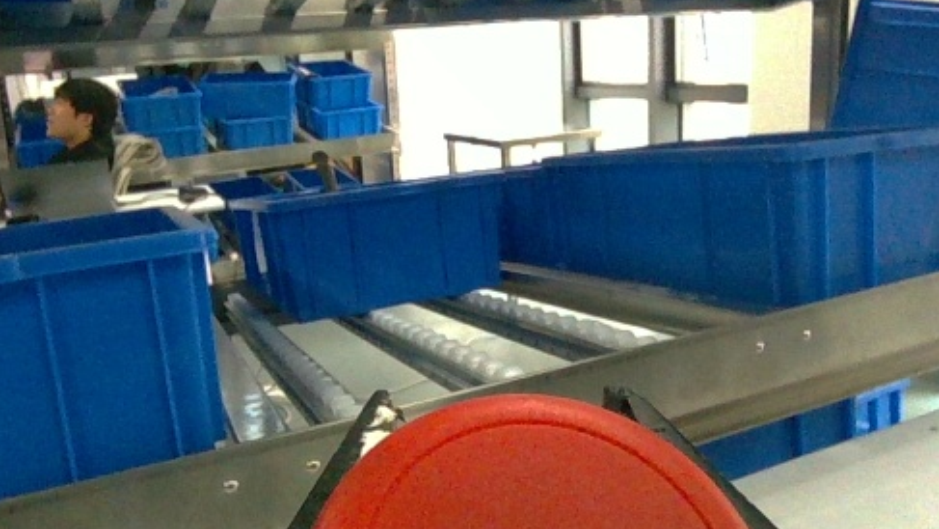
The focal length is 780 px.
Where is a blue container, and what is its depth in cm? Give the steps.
Location: (353, 251)
Opposite edges: (364, 189), (377, 308)
Size in pixels = √((377 - 364)² + (308 - 189)²) = 120 px
Real size ≈ 16.7 cm
Distance from the camera = focal length · real size / size in pixels = 780 · 16.7 / 120 = 108.5 cm
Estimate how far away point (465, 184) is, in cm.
111.7
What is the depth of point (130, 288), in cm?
49.5
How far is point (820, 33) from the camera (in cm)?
172.6
